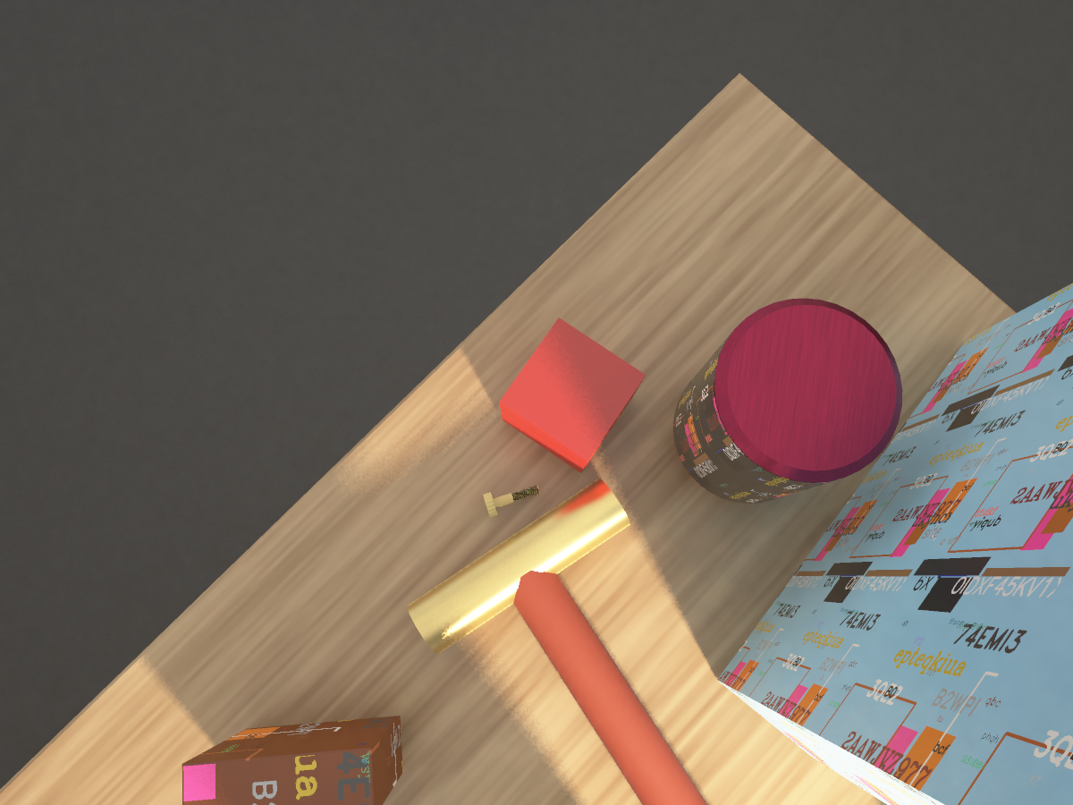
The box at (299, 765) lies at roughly 0.35 m from the camera.
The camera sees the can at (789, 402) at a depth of 0.35 m.
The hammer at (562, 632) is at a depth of 0.41 m.
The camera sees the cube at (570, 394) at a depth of 0.41 m.
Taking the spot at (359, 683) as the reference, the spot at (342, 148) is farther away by 1.05 m.
